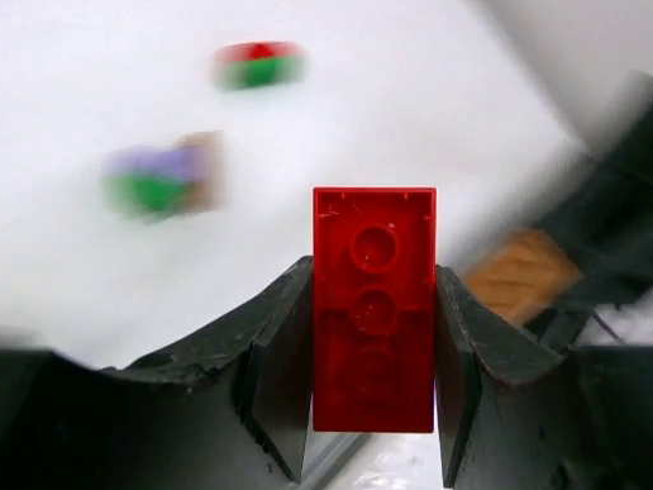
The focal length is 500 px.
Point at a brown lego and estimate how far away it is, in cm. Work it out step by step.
Location: (527, 272)
Endpoints: (498, 249), (546, 305)
Span in pixels = √((546 - 498)² + (305 - 249)²) = 74 px
True span ≈ 3.5 cm
Depth = focal length × true span / span in pixels = 500 × 3.5 / 74 = 23.6 cm
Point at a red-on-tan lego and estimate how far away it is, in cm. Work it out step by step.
Location: (375, 232)
Endpoints: (373, 431), (375, 188)
Span in pixels = √((375 - 373)² + (431 - 188)²) = 243 px
True span ≈ 6.3 cm
Depth = focal length × true span / span in pixels = 500 × 6.3 / 243 = 13.0 cm
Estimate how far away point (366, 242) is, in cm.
13.0
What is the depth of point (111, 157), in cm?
41.2
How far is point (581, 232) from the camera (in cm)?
24.7
